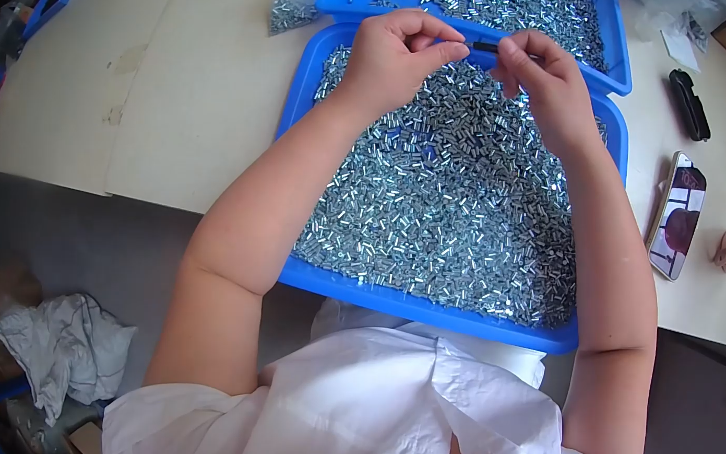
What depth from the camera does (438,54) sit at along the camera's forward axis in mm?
223

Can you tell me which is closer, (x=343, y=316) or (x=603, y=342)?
(x=603, y=342)

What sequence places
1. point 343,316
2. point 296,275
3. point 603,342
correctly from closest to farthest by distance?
point 603,342, point 296,275, point 343,316

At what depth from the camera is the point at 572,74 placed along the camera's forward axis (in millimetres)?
191

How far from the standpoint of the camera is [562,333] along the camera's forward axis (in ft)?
0.952

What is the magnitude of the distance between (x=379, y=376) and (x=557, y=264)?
0.221 meters

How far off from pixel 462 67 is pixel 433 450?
357 millimetres

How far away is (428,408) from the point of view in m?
0.211

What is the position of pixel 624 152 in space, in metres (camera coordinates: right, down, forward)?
(0.297, -0.093, 0.269)

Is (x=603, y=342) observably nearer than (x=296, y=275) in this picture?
Yes

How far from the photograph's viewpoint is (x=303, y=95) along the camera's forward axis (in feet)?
1.074

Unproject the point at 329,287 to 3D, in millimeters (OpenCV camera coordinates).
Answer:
(-35, 63, 334)

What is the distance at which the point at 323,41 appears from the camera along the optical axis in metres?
0.324

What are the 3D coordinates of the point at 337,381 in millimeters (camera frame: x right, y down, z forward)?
(-16, 103, 198)

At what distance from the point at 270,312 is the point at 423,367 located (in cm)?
91.9

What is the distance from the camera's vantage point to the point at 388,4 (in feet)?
1.106

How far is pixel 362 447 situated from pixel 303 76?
34.9cm

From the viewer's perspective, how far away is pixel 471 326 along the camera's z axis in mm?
301

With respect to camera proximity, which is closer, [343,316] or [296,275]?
[296,275]

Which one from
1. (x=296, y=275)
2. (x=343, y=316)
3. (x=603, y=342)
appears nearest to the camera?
(x=603, y=342)

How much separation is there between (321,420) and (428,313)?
0.541 ft

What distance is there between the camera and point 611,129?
0.282 metres

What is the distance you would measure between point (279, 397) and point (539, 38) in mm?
324
